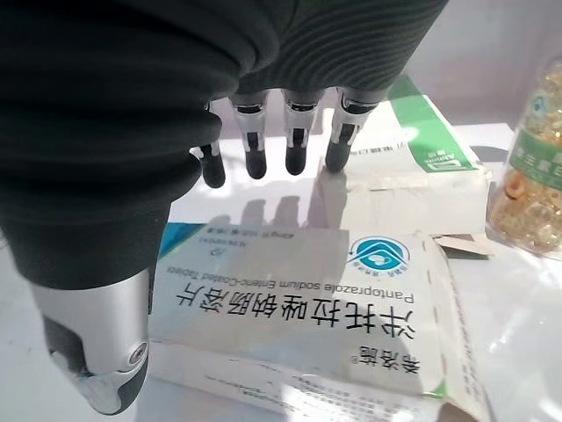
Depth ordering question: the surface at (489, 388) in front of the surface at (118, 320) relative to the camera? Write 1 for yes and 0 for no.
0
Give the depth of the surface at (73, 316) relative to the camera. In cm, please.
5.7 cm
Work out how far the surface at (133, 345) is from the camera's viewpoint. In cm, please.
6.9 cm
What distance separates the surface at (36, 334) from the camera, in cm?
14.2 cm
how far the surface at (489, 388) from the surface at (133, 345)
In cm, please.
11.2 cm
